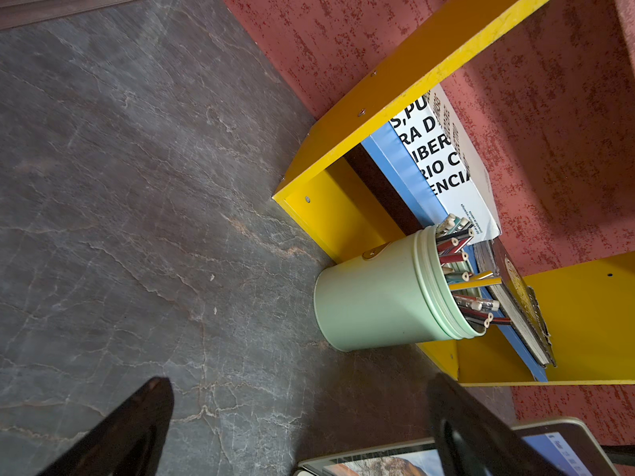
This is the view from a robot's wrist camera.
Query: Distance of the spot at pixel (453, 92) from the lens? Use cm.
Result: About 45.8 cm from the camera.
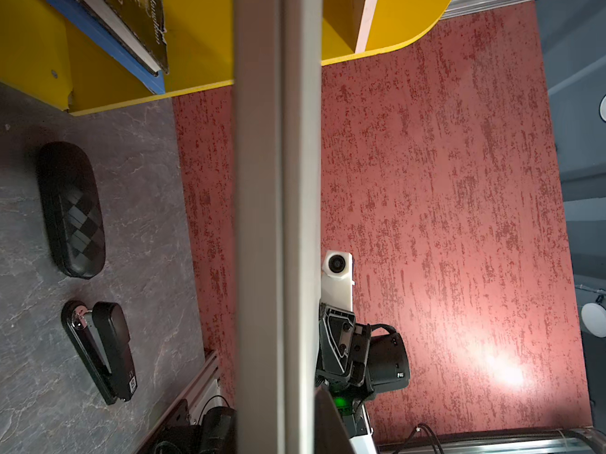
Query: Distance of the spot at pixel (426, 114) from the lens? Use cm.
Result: About 82.0 cm from the camera.
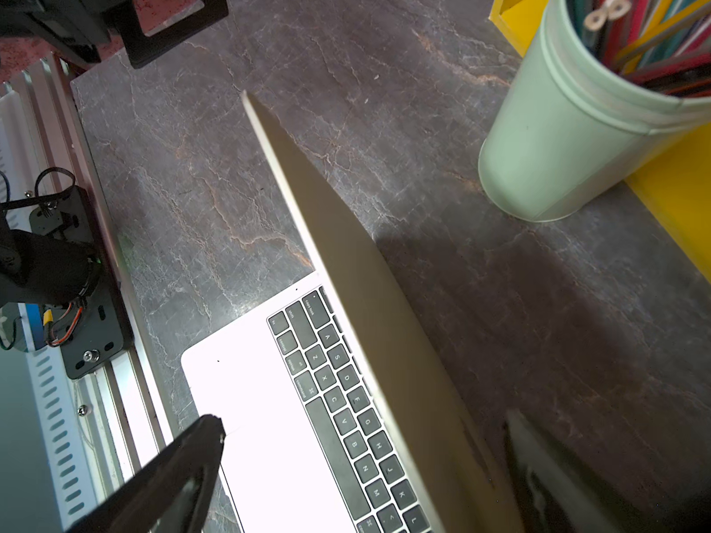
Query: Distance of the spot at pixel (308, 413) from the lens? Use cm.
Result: About 27.1 cm from the camera.
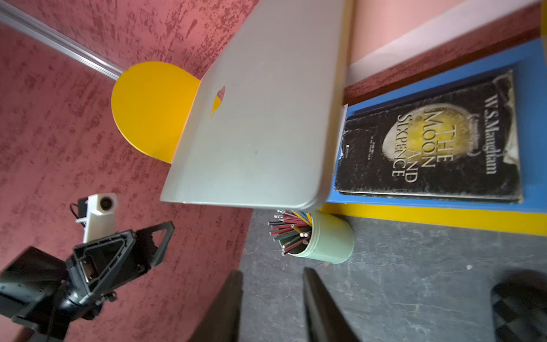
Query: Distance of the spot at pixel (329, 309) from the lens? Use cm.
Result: About 6.6 cm from the camera.
